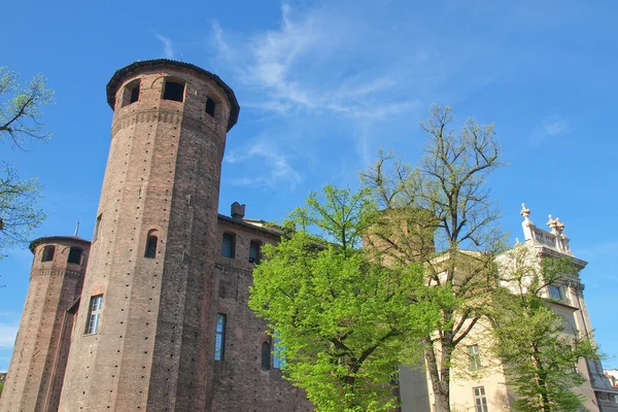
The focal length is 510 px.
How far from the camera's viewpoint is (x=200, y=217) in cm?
2173

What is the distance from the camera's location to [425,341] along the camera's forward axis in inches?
733

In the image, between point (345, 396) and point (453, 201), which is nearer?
point (345, 396)

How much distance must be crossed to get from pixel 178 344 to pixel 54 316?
16.0 meters

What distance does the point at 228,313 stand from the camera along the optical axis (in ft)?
74.8

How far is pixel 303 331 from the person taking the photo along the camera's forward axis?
52.3ft

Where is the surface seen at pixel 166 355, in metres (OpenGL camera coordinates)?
(-5.17, -5.43, -18.39)

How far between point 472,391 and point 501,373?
11.1ft

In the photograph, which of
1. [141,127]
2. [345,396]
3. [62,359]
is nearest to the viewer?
[345,396]

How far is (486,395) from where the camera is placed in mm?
25594

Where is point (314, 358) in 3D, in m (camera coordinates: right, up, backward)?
(0.18, -4.99, -16.53)

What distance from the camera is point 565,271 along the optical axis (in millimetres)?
21438

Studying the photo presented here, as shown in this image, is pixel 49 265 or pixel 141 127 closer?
pixel 141 127

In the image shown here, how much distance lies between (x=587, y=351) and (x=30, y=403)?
1103 inches

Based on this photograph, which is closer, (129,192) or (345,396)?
(345,396)

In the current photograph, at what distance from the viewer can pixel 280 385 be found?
2306cm

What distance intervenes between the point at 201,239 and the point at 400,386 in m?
14.8

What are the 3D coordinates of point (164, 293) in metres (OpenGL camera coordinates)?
(-5.52, -3.32, -19.33)

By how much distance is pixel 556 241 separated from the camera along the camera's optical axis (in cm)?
3338

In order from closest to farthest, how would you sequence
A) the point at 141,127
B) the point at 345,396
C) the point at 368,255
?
the point at 345,396 < the point at 368,255 < the point at 141,127

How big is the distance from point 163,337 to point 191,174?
7.07 meters

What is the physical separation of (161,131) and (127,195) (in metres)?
3.23

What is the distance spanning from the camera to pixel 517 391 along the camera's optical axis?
846 inches
